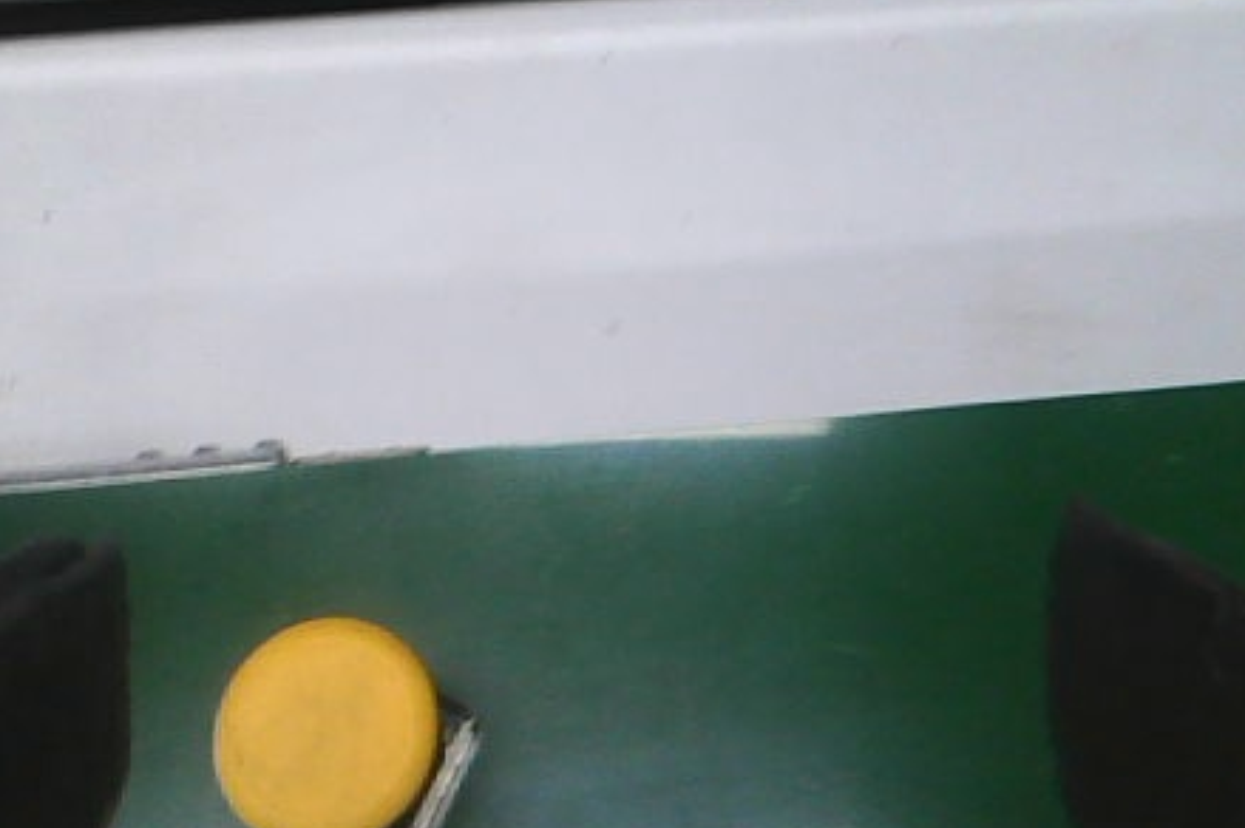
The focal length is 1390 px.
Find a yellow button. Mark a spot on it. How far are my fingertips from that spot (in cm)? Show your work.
Where the fingertips would meet: pixel (581, 709), depth ≈ 11.6 cm
Yellow button: pixel (330, 710), depth ≈ 24.1 cm
Ahead = object depth − fingertip depth = 24.1 − 11.6 = 12.5 cm
Right of the fingertips ≈ -4.4 cm
Down from the fingertips ≈ 3.5 cm
Distance = √(ahead² + right² + down²) = √(12.5² + (-4.4)² + 3.5²) = 13.7 cm
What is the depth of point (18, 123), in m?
0.442
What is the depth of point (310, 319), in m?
0.415
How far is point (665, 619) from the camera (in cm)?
31.8
